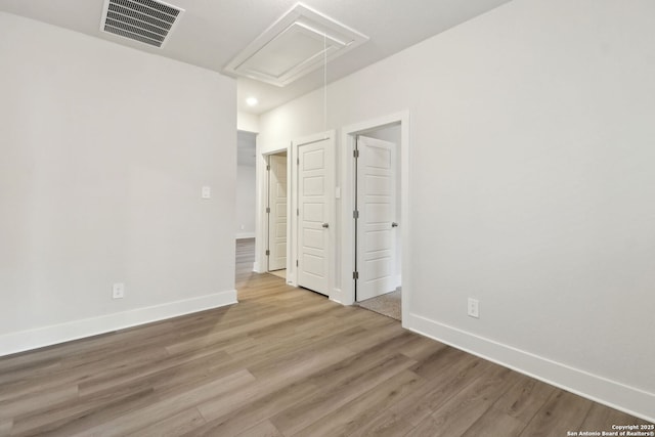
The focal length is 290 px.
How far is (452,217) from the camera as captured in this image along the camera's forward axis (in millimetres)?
2484

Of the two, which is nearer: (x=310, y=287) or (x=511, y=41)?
(x=511, y=41)

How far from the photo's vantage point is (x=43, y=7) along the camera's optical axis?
2225 mm

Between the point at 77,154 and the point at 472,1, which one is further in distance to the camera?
the point at 77,154

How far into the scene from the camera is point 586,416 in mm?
1631

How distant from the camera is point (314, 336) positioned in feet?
8.62

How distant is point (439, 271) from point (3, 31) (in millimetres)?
4050

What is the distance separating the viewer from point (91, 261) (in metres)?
2.64

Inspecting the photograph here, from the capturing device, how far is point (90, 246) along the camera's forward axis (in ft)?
8.64

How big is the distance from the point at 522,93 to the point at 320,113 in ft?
7.49

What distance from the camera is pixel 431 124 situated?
2613 millimetres

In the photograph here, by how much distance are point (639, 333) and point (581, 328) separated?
0.25 meters

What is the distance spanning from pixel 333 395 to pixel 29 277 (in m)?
2.62

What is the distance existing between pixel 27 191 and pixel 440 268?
3523 mm

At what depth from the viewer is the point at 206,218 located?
10.9ft

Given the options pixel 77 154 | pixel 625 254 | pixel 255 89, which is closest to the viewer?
pixel 625 254

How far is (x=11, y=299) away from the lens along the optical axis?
91.4 inches

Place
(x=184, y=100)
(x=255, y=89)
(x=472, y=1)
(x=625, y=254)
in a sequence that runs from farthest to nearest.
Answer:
1. (x=255, y=89)
2. (x=184, y=100)
3. (x=472, y=1)
4. (x=625, y=254)

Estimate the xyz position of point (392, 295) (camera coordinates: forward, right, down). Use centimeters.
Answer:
(381, 85, 101)

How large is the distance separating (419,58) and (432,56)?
0.45 feet

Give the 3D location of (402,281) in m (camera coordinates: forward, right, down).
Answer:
(2.84, 0.73, 0.62)

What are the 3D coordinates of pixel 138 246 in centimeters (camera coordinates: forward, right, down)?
(288, -187, 27)

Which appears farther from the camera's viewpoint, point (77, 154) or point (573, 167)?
point (77, 154)
